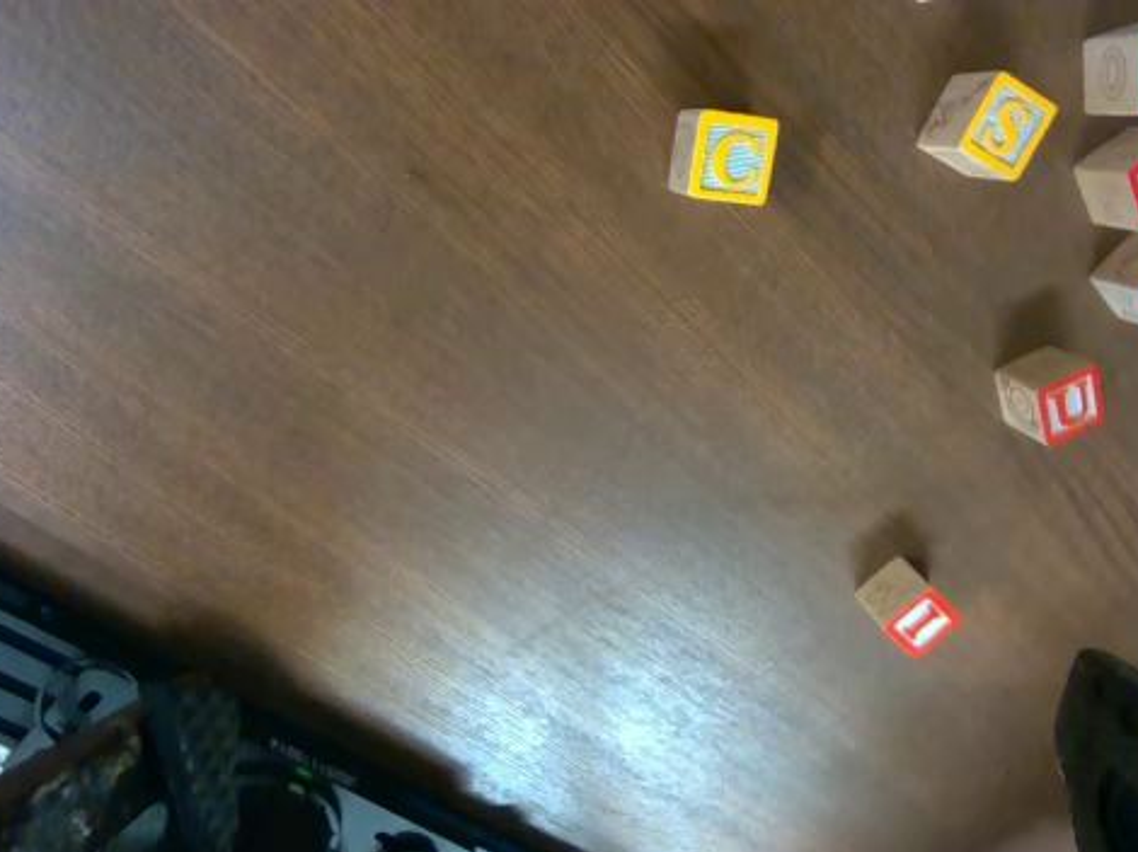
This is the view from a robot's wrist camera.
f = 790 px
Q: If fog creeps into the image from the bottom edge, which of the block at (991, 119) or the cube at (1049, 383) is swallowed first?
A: the cube
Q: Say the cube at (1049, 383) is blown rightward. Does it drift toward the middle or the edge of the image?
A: the edge
